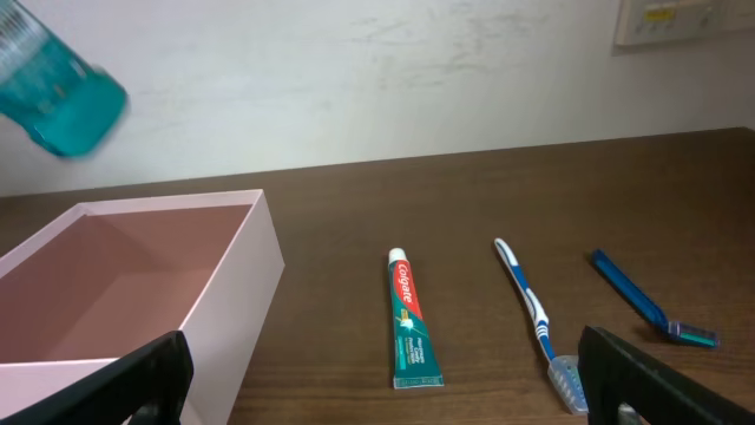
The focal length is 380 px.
[request] would 20 cm of forward travel leave the gripper short of the blue razor near (685, 334)
A) Yes B) No
[reply] B
[request] how much sideways and how much vertical for the gripper to target the toothbrush near (570, 385)
A) 4.5 cm to the right, then 0.1 cm down B) 4.5 cm to the left, then 0.1 cm down
[reply] A
[request] Under 10 cm from my fingertips to the toothpaste tube near (418, 371)?
A) Yes B) No
[reply] B
[request] By how much, and which way, is the blue razor near (685, 334) off to the side of the gripper?
A) 22.2 cm to the right B) 22.2 cm to the left
[reply] A
[request] The toothbrush near (570, 385) — depth?
A) 2.9 cm B) 5.0 cm C) 8.7 cm D) 15.2 cm
[reply] C
